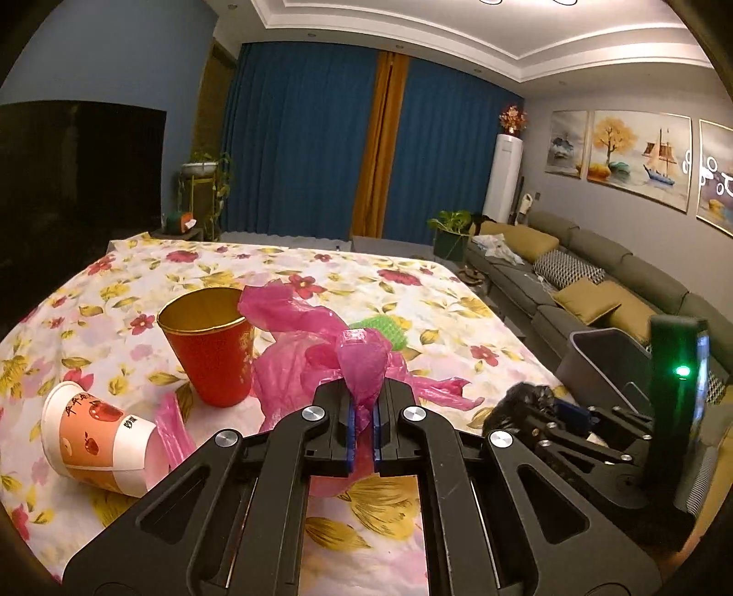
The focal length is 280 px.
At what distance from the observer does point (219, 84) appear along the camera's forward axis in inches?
83.19

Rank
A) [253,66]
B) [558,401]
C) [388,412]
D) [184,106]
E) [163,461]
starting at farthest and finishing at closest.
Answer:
[253,66], [184,106], [558,401], [163,461], [388,412]

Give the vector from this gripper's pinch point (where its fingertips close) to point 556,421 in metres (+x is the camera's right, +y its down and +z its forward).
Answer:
(0.134, 0.055, 0.013)

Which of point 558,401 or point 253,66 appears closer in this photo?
point 558,401

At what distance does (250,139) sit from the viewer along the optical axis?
2694 mm

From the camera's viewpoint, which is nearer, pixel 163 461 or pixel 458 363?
pixel 163 461

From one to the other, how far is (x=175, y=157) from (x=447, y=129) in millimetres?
2945

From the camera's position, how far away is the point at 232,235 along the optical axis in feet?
9.94

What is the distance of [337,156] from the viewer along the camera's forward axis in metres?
2.93

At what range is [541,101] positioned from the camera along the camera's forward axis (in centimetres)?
237.7

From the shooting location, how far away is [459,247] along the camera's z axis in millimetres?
1382

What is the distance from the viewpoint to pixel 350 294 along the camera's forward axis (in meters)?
0.43

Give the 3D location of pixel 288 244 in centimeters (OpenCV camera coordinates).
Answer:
(-81.3, -52.7, 297.7)

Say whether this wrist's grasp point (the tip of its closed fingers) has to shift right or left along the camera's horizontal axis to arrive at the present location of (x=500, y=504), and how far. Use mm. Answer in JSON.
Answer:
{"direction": "right", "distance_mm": 33}

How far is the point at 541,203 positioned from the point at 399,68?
7.623 ft

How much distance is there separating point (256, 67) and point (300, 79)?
592mm

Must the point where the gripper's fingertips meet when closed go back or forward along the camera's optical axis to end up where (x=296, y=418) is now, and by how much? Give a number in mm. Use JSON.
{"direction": "back", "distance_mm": 56}

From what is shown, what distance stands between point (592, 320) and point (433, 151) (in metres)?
2.59

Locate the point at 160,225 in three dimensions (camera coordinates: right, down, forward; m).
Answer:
(-1.402, -0.459, 1.528)

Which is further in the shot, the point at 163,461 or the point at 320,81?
the point at 320,81

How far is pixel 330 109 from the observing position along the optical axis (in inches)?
105.27

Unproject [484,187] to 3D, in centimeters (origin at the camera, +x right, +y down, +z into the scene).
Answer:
(158.0, -135.4, 319.3)

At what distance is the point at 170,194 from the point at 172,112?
0.69 metres

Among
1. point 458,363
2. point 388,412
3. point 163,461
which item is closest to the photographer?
point 388,412

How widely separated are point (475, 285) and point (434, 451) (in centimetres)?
104.2

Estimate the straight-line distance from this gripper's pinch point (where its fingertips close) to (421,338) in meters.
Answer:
0.23

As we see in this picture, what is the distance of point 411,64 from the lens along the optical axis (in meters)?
2.49
